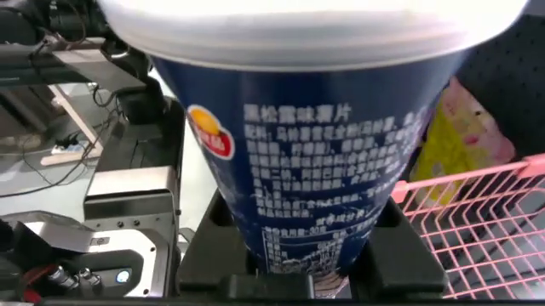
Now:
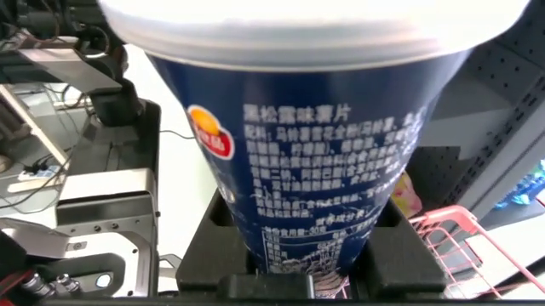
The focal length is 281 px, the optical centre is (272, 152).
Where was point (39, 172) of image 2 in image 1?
[70, 147]
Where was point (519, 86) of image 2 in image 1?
out of view
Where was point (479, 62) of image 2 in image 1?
out of view
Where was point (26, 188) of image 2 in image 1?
[57, 161]
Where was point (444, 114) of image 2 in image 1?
out of view
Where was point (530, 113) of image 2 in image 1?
out of view
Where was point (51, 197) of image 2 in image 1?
[78, 171]
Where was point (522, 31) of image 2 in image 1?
out of view
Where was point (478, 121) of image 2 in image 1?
out of view
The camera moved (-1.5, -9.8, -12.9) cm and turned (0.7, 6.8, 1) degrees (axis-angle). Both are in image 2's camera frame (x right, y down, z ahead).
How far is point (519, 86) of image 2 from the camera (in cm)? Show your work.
Match in image 1: out of view, so can't triangulate
Depth ≈ 36.4 cm
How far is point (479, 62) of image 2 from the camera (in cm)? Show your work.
Match in image 1: out of view, so can't triangulate
Depth ≈ 41.0 cm
